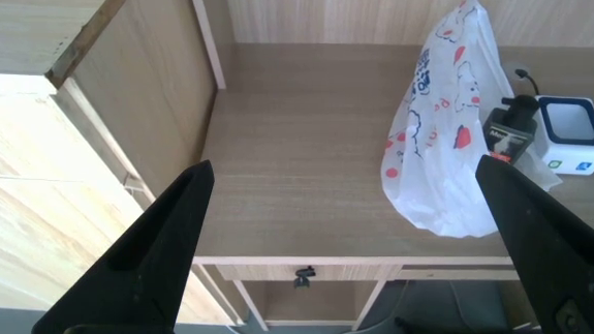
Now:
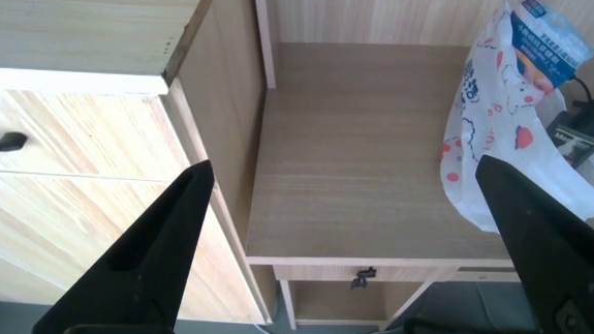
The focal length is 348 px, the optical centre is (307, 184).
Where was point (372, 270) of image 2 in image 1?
[310, 269]
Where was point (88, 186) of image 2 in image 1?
[13, 188]
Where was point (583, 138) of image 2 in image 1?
[515, 133]
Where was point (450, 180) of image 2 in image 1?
[389, 176]
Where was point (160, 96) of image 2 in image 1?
[52, 96]
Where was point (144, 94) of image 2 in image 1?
[34, 94]
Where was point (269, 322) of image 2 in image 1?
[239, 323]
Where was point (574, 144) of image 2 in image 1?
[509, 140]
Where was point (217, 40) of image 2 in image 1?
[136, 41]
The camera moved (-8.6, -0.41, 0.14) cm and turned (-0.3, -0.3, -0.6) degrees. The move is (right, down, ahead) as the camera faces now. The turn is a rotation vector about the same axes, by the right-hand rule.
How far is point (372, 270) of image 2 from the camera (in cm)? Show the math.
Same point in image 1: (310, 269)
Lens distortion: small
Without the rotation = (310, 269) rotated by (0.3, 0.3, 0.6) degrees = (311, 267)
Disparity in x = 311 − 372 = -61 px
Pixels from centre = 311 − 307 = 4 px
Depth = (focal length × move right − pixels from centre × move ahead) / disparity = (348 × (-8.6) − 4 × 0.14) / (-61) = (-2992.8 − 0.56) / (-61) = -2993.36 / (-61) = 49.1 cm
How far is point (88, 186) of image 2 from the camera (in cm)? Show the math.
Same point in image 1: (13, 188)
Lens distortion: small
Without the rotation = (13, 188) rotated by (0.3, 0.3, 0.6) degrees = (16, 183)
Disparity in x = 16 − 88 = -72 px
Pixels from centre = 16 − 307 = -291 px
Depth = (focal length × move right − pixels from centre × move ahead) / disparity = (348 × (-8.6) − (-291) × 0.14) / (-72) = (-2992.8 − (-40.74)) / (-72) = -2952.06 / (-72) = 41.0 cm
